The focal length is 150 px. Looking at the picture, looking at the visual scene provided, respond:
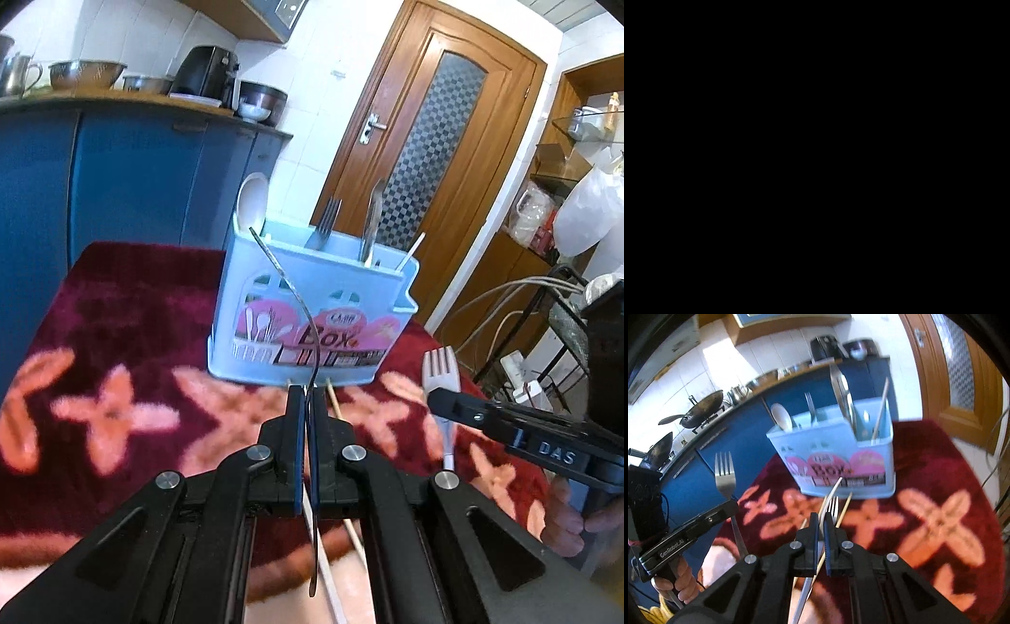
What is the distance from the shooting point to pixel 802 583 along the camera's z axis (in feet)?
0.523

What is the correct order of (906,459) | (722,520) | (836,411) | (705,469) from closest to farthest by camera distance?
(722,520) < (836,411) < (906,459) < (705,469)

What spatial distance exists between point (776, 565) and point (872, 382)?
50.44 inches

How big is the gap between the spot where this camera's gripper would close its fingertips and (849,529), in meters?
0.091

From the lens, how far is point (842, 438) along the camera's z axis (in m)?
0.175

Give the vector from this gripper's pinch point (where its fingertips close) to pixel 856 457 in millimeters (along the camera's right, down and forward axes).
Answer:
(48, -66, 61)

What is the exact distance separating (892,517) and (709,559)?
15.34 inches

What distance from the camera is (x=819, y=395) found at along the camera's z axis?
28.84 inches

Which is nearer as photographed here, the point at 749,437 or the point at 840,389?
the point at 840,389

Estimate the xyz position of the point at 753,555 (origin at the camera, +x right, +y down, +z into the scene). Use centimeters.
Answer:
(-3.5, 4.1, 6.5)

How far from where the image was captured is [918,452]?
0.265m

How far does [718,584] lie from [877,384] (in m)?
1.374

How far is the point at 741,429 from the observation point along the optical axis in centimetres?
56.6

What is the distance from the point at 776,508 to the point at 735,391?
0.941m

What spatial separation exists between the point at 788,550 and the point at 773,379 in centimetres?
88.6

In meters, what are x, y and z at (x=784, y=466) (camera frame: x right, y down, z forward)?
(-0.103, -0.040, 0.421)

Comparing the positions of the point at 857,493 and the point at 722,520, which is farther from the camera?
the point at 857,493

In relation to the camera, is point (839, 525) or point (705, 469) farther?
point (705, 469)

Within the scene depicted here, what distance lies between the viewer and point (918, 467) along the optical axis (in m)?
0.240

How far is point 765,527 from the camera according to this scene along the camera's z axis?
0.842 ft

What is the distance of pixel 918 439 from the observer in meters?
0.296

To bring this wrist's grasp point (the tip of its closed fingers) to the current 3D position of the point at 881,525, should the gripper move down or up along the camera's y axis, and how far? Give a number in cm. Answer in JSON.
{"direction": "down", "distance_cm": 2.8}

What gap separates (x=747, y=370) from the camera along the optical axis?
0.799 m

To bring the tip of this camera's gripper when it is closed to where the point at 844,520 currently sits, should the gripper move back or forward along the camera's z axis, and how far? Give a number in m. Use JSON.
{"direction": "forward", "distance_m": 0.088}

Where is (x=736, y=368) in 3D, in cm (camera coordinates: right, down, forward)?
(-63.3, -84.8, 74.2)

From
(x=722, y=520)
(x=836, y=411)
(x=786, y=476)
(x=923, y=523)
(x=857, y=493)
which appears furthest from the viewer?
(x=786, y=476)

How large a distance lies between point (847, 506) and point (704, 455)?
631mm
